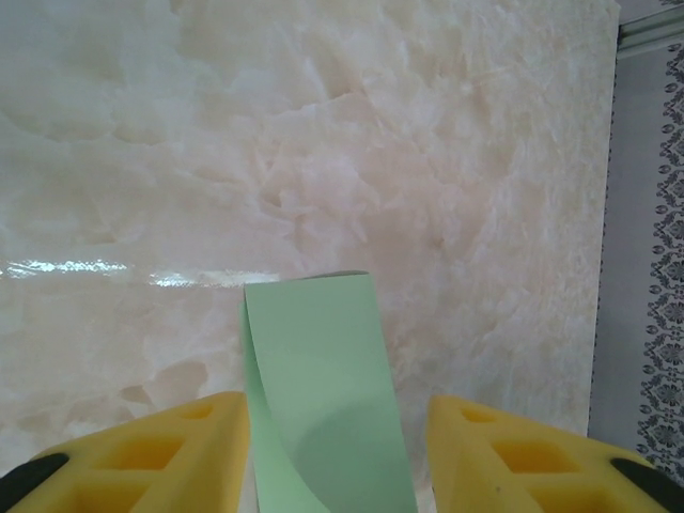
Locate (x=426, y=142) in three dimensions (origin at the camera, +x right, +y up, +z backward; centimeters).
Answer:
(6.8, 8.7, -31.3)

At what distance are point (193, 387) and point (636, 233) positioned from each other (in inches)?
27.13

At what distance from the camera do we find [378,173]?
0.921 ft

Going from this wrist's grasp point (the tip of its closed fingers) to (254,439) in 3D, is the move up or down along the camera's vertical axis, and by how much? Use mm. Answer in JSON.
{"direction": "down", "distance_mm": 64}

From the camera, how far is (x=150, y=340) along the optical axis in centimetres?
19.0

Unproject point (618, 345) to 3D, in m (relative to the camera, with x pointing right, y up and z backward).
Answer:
(0.441, -0.133, -0.648)

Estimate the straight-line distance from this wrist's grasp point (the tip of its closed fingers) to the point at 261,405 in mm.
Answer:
147

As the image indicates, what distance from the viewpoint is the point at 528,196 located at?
0.43m

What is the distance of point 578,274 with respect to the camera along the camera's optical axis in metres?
0.53

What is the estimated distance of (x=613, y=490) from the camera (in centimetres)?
5.6

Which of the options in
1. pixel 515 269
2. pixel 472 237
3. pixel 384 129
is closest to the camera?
pixel 384 129

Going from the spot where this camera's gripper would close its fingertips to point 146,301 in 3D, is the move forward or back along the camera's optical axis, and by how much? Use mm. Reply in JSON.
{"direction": "forward", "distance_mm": 94}

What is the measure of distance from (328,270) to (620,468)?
0.20 meters

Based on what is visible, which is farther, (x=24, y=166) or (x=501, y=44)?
(x=501, y=44)

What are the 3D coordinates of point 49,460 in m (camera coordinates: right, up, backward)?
(-0.043, -0.030, -0.062)

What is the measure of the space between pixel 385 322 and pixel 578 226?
1.188 ft

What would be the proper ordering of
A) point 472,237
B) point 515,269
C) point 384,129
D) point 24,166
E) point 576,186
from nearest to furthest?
point 24,166 < point 384,129 < point 472,237 < point 515,269 < point 576,186

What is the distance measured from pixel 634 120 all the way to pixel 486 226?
44.4 centimetres

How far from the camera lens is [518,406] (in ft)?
1.44

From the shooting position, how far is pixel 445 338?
343 mm

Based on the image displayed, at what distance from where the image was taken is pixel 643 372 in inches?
24.64

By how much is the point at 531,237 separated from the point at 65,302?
1.360 feet

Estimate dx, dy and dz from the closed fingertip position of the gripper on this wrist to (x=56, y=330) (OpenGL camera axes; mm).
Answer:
(-112, 6, -72)

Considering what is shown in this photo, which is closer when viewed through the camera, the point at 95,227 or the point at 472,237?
the point at 95,227

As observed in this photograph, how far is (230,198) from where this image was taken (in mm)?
212

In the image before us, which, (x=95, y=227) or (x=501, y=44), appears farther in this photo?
(x=501, y=44)

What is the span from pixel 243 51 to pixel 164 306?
0.13 metres
